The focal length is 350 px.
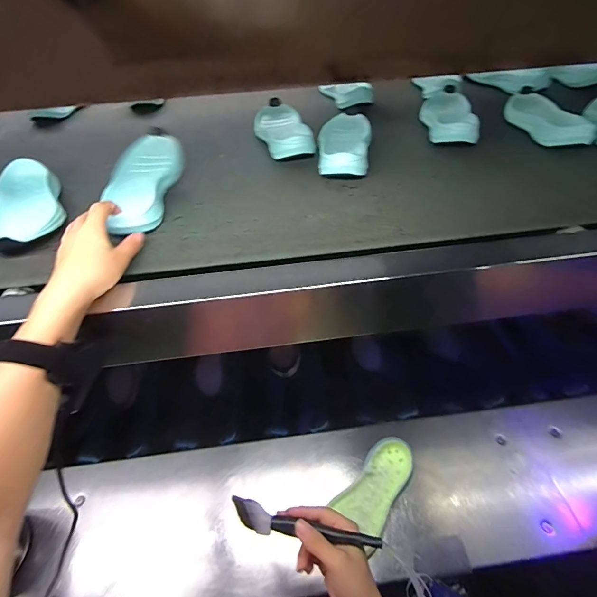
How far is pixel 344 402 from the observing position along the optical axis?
30.72 inches

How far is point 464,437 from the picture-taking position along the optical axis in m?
0.686

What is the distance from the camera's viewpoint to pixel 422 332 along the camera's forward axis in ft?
2.508

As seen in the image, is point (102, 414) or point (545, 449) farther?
point (102, 414)

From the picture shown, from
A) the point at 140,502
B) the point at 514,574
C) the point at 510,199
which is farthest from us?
the point at 514,574

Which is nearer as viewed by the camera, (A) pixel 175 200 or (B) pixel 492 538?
(A) pixel 175 200

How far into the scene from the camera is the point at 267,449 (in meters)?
0.669

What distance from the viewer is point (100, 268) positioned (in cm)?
34.7

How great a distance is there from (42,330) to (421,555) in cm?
61.0

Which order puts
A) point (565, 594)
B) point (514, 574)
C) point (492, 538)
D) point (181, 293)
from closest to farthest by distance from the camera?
point (181, 293) < point (492, 538) < point (565, 594) < point (514, 574)

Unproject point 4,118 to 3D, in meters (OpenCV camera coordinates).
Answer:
(-0.632, -0.388, 0.749)

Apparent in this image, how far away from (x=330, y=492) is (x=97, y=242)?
0.533 m

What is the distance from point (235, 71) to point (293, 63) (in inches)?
0.79

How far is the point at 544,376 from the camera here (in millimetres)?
807

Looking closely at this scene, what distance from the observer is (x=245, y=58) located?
0.116 meters

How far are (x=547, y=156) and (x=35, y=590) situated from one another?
3.485ft

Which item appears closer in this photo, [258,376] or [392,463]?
[392,463]

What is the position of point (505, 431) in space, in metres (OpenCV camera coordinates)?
(0.407, 0.260, 0.682)

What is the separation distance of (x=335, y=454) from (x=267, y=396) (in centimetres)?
20.5

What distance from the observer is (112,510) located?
620 millimetres

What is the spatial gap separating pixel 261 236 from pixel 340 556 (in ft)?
1.188

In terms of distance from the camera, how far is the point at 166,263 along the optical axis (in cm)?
40.6

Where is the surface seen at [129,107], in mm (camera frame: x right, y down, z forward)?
(-367, -413, 754)
